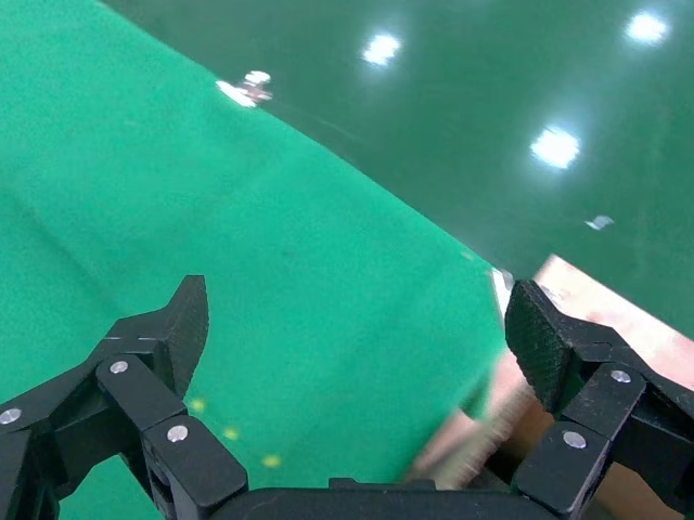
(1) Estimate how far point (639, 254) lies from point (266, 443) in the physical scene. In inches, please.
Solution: Point (639, 254) lies at a distance from point (266, 443) of about 18.1 inches.
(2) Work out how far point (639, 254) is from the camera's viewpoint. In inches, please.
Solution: Looking through the camera, point (639, 254) is about 21.4 inches away.
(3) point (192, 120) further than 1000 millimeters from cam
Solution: no
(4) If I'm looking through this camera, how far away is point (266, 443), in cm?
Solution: Looking through the camera, point (266, 443) is about 47.2 centimeters away.
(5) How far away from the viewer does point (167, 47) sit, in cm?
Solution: From where the picture was taken, point (167, 47) is about 76.3 centimeters away.
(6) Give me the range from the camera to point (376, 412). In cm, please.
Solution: Relative to the camera, point (376, 412) sits at a depth of 48.4 centimeters.
